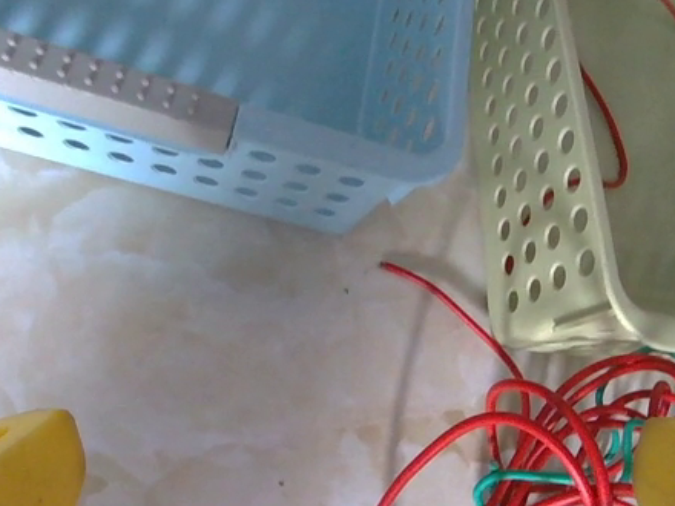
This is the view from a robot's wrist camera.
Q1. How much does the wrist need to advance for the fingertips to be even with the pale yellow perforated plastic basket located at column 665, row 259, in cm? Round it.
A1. 19

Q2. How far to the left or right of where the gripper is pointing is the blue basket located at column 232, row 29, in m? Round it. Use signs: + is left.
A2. +0.06

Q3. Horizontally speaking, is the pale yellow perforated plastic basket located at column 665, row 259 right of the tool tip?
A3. yep

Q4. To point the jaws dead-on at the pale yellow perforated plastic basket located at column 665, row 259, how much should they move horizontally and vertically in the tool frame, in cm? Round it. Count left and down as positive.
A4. [-15, +7]

